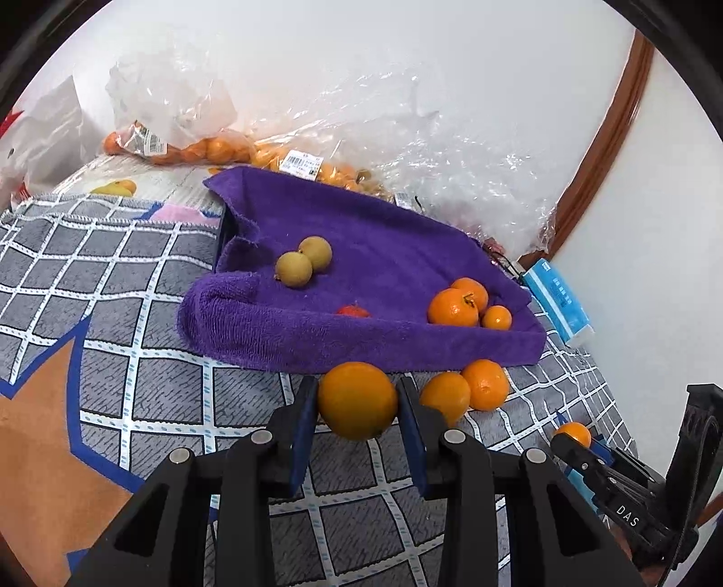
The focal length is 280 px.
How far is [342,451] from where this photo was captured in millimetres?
126

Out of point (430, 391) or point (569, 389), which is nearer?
point (430, 391)

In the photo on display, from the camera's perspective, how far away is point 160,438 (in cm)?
9.1

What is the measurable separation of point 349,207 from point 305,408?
0.867ft

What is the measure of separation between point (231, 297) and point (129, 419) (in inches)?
3.06

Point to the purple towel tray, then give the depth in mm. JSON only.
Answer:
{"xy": [280, 330], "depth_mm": 127}

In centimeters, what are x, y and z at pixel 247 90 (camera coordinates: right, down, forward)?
(-17.4, -35.7, 31.0)

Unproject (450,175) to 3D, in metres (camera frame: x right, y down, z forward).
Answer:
(0.140, -0.209, 0.365)

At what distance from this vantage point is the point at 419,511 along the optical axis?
0.113 m

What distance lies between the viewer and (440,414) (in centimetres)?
9.0

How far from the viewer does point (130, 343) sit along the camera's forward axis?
11.0 cm

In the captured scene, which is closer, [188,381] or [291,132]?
[188,381]

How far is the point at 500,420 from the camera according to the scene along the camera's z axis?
19.0 cm

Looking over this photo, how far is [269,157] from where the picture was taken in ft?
1.101

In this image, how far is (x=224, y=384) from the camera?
0.125 m

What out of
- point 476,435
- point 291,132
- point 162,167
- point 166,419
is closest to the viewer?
point 166,419

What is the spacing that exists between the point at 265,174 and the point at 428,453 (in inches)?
10.90

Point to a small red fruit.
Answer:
(354, 310)

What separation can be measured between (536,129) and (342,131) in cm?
44.9
